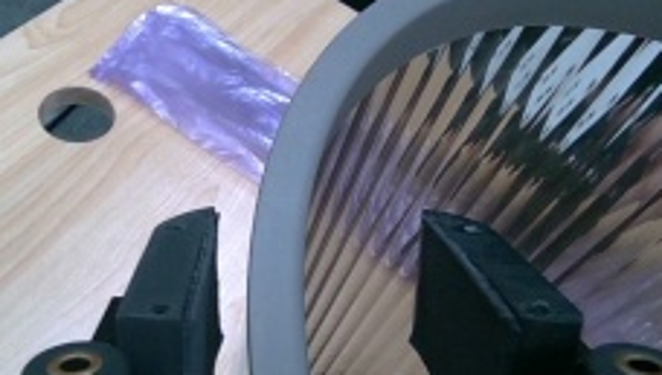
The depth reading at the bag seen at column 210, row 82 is 0.442 m.
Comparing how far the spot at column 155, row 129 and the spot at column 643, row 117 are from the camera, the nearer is the spot at column 643, row 117.
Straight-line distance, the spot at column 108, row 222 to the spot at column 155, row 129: 0.081 m.
